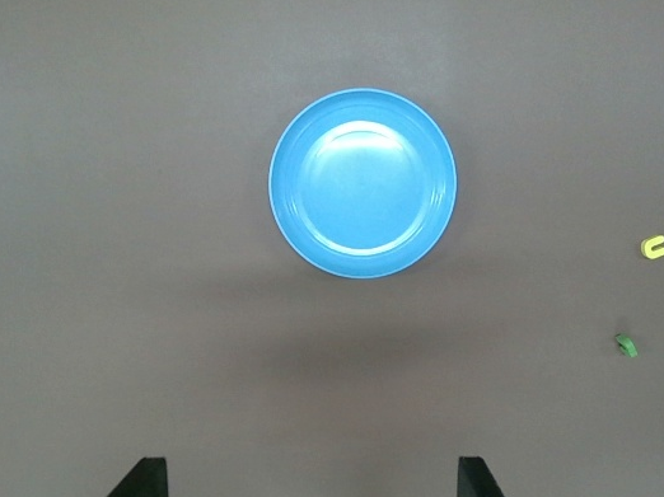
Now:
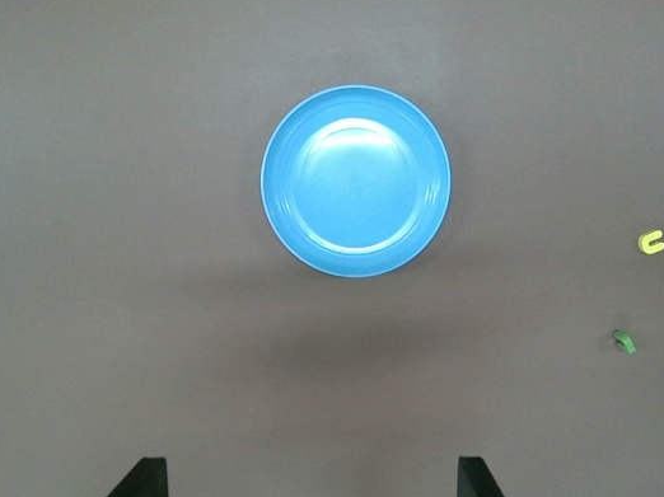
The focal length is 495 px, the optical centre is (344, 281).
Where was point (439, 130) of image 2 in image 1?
[445, 134]
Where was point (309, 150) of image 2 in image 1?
[317, 152]
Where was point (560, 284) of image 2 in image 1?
[563, 287]
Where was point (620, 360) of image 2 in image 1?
[621, 364]
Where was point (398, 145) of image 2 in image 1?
[405, 148]
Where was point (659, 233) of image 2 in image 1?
[662, 238]
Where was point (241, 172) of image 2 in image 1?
[249, 173]
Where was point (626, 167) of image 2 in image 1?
[629, 172]
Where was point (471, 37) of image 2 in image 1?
[478, 43]
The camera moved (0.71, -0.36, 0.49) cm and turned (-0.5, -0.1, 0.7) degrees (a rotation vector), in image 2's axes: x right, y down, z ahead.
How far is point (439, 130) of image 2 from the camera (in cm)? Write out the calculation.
Match in image 1: (445, 134)
Lens distortion: small
Corrected for the turn = (445, 134) rotated by (0.5, 0.1, -0.7) degrees = (444, 128)
Disparity in x = 444 − 439 = 5 px, too small to triangulate
Depth ≈ 52.3 cm
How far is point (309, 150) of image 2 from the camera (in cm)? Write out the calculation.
Match in image 1: (317, 152)
Lens distortion: small
Corrected for the turn = (317, 152) rotated by (0.5, 0.1, -0.7) degrees = (316, 148)
Disparity in x = 316 − 309 = 7 px, too small to triangulate
Depth ≈ 52.1 cm
